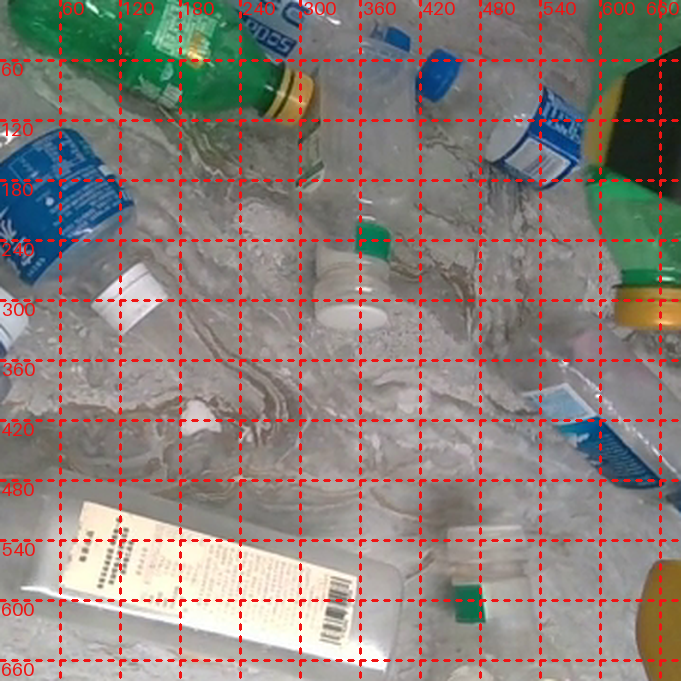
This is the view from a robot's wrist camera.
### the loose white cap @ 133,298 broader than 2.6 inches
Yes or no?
no

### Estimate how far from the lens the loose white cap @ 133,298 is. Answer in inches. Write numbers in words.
thirteen inches

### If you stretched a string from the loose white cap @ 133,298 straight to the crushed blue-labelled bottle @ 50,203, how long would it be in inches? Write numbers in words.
two inches

